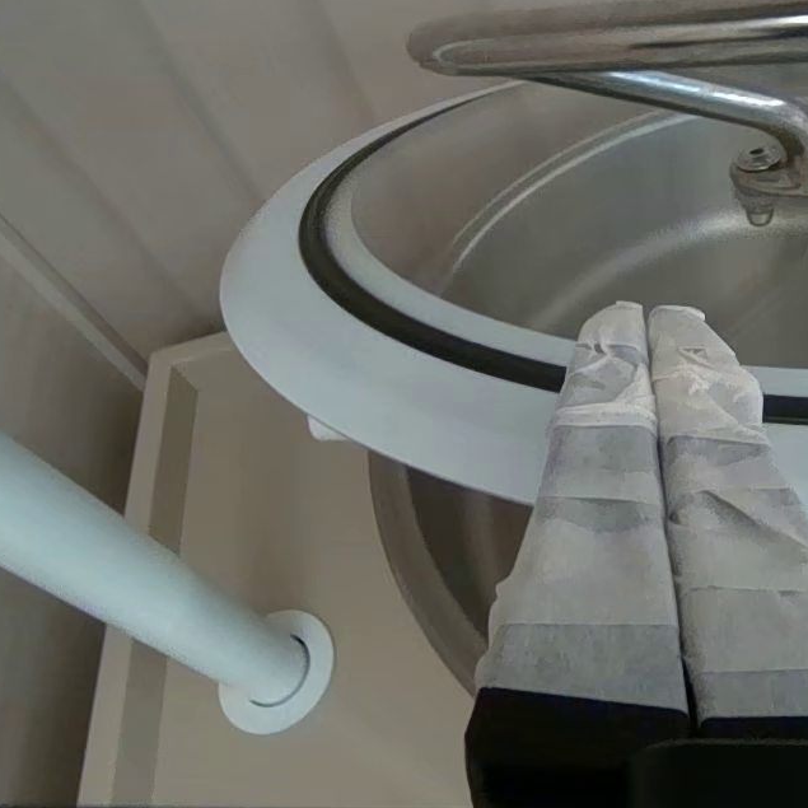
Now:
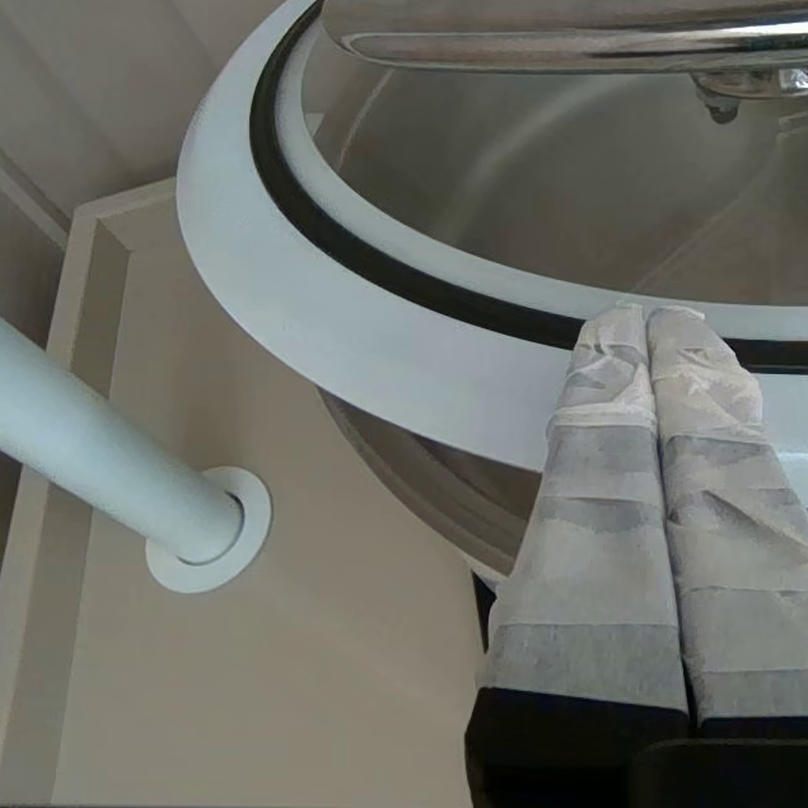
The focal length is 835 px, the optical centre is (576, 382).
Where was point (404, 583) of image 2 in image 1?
[459, 729]
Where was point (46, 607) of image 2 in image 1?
[132, 749]
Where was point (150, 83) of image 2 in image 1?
[225, 249]
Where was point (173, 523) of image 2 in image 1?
[243, 667]
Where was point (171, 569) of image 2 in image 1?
[244, 711]
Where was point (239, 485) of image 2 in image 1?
[303, 628]
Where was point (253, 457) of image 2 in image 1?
[316, 601]
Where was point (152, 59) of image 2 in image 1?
[228, 230]
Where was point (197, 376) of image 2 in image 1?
[263, 517]
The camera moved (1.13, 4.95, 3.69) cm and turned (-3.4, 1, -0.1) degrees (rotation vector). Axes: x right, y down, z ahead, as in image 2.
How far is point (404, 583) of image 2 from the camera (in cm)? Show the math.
Same point in image 1: (459, 729)
Lens distortion: small
Without the rotation = (459, 729) rotated by (3.4, -1, 0.1) degrees = (446, 673)
Disparity in y = 673 - 583 = 90 px
Pixels from centre = 673 - 382 = 291 px
Depth = (focal length * move down - pixels from centre * move ahead) / disparity = (835 * 4.95 - 291 * 3.69) / 90 = (4133.25 - 1073.79) / 90 = 3059.46 / 90 = 34.0 cm
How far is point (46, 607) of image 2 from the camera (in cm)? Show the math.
Same point in image 1: (132, 749)
Lens distortion: small
Without the rotation = (132, 749) rotated by (3.4, -1, 0.1) degrees = (123, 694)
Disparity in y = 694 - 607 = 87 px
Pixels from centre = 694 - 382 = 312 px
Depth = (focal length * move down - pixels from centre * move ahead) / disparity = (835 * 4.95 - 312 * 3.69) / 87 = (4133.25 - 1151.28) / 87 = 2981.97 / 87 = 34.3 cm
